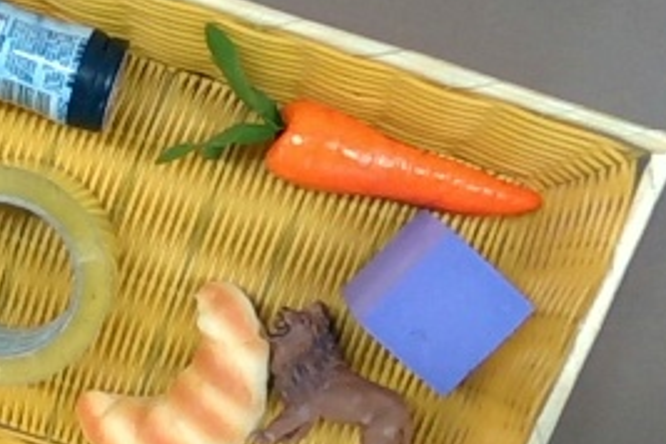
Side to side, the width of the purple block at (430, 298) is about 7.5 cm.
